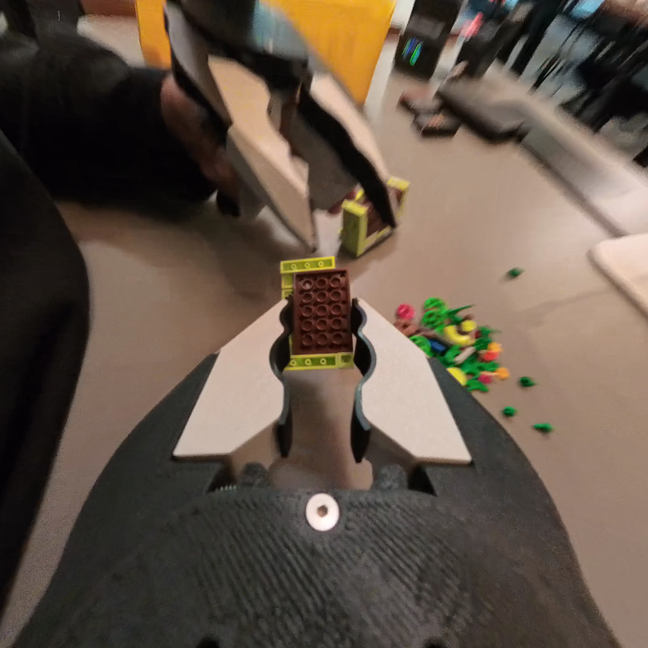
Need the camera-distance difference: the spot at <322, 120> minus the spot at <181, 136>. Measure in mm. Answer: roughly -31 millimeters
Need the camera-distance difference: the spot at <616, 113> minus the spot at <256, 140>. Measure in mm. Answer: roughly 1191 millimeters
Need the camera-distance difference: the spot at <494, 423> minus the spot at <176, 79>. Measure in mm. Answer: roughly -60 millimeters
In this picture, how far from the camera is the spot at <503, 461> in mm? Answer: roughly 62 millimeters
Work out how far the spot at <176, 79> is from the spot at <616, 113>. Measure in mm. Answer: roughly 2099 millimeters
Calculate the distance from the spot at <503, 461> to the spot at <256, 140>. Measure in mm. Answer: roughly 148 millimeters
